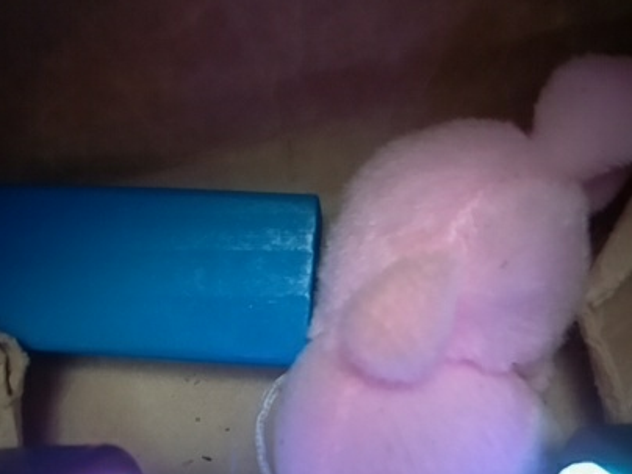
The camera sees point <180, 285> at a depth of 0.08 m.
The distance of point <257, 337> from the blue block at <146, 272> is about 0.02 m.
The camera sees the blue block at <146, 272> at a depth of 0.08 m.
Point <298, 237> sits 0.08 m from the camera.
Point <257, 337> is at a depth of 0.08 m.
